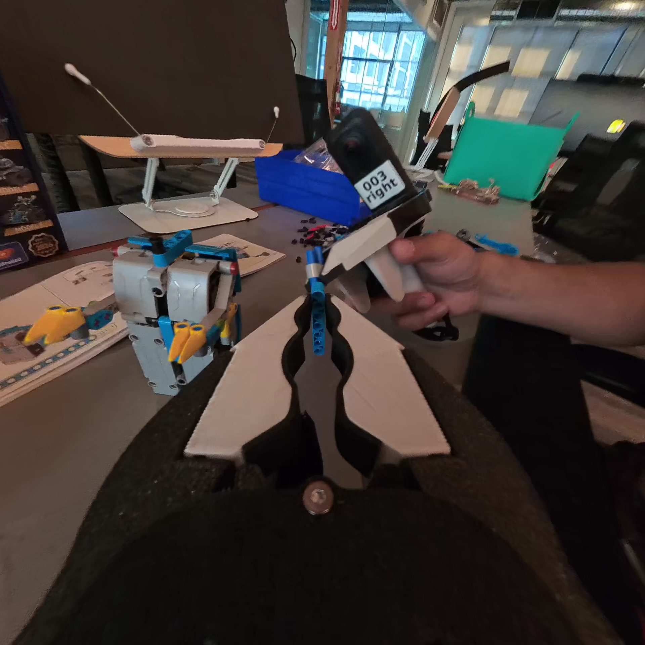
Q: Along the viewing direction, how far away is point (8, 340)? Use metres.
A: 0.234m
Q: Find the distance between the white stand at (188, 206) and the camera. Use metres.
A: 0.556m
Q: Distance from camera: which is greater, the grey table at (87, 454) or the blue bin at (307, 188)?
A: The blue bin
Q: How far away from the viewer does the green bin at (502, 160) sit? Use metres.
A: 1.158m
Q: Depth reading at the grey sleeve at (314, 273)? Use metres.
A: 0.154m
Q: What's the distance from my viewpoint to point (337, 228)? Use metres.
A: 0.579m
Q: Depth estimate for point (308, 232), please. Use metres.
A: 0.538m
Q: What distance separates point (261, 408) from the camera? Use metres.
A: 0.074m
